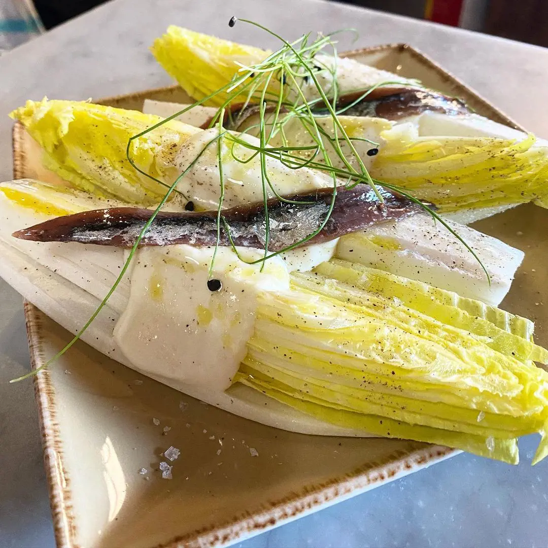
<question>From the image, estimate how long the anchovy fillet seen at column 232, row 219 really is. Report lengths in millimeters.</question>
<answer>100 mm.</answer>
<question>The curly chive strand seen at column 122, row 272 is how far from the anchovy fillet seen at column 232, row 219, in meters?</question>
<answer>0.030 m or so.</answer>
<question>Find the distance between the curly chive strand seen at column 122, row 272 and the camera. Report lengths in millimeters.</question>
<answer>About 172 mm from the camera.</answer>
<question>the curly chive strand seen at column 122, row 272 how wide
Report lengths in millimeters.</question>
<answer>It's about 1 mm across.</answer>
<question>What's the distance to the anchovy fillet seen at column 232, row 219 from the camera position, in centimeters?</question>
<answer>Around 18.0 cm.</answer>
